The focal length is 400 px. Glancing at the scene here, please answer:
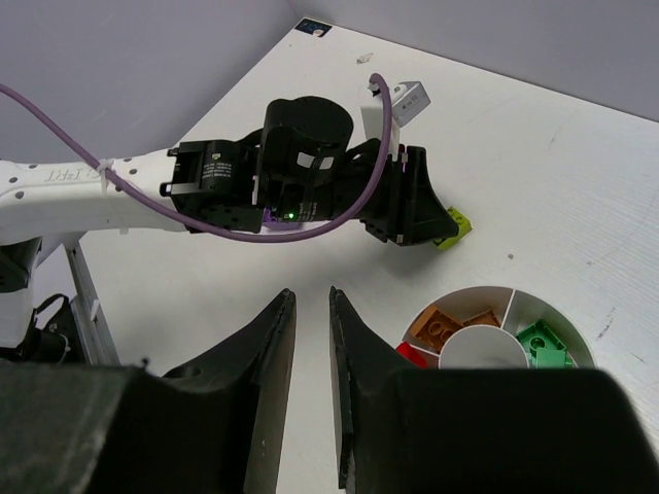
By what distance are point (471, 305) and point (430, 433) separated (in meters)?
0.354

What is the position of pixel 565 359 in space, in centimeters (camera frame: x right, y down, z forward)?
(18.4, 8.3, 31.1)

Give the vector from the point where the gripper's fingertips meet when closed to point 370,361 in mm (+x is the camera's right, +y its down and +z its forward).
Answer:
(15, 6, -67)

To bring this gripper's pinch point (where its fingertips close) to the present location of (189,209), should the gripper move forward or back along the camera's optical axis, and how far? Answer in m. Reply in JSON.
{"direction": "forward", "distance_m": 0.202}

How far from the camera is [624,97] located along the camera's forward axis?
17.67 inches

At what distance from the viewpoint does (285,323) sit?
0.109m

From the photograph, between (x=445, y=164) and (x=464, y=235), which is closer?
(x=464, y=235)

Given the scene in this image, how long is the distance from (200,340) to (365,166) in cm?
36.4

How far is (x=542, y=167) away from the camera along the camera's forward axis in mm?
473

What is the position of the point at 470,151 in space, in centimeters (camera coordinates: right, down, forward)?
(18.4, -13.3, 52.8)

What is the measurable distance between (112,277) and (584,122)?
78.1 centimetres

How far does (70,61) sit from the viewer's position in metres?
0.730

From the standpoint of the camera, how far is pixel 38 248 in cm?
42.5

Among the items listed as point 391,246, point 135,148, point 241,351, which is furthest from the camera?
point 135,148

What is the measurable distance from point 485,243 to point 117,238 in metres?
0.690

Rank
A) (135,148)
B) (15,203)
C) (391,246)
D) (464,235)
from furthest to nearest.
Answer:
(135,148), (391,246), (464,235), (15,203)

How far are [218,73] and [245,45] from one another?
0.284 feet

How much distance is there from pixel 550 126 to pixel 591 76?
65 millimetres

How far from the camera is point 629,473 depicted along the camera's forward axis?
0.096 feet

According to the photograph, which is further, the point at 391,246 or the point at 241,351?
the point at 391,246

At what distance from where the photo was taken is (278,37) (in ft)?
3.045

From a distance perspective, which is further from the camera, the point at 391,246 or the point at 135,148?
the point at 135,148

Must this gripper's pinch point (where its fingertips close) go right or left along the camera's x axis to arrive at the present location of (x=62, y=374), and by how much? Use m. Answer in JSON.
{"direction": "left", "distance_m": 0.016}

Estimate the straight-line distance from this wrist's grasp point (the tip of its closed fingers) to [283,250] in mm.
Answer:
444

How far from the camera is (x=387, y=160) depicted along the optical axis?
1.261 feet

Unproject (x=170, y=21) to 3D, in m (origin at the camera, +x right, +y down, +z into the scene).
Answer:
(-0.315, -0.458, 0.787)

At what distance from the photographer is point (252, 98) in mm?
826
